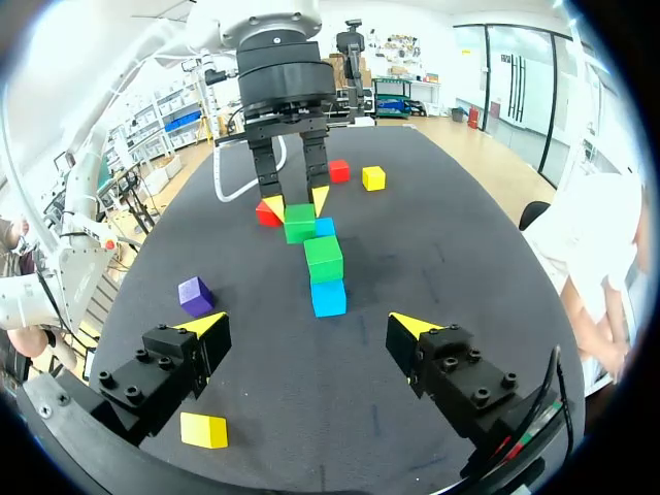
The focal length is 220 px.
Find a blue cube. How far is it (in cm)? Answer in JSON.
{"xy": [328, 294], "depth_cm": 19.1}
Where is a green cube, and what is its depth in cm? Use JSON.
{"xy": [324, 255], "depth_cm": 18.5}
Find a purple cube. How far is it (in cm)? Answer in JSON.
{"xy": [196, 298], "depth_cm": 20.1}
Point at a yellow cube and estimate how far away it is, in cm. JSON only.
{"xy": [372, 174], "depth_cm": 33.4}
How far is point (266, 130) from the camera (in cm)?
17.3
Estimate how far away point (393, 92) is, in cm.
331.1
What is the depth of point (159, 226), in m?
0.364
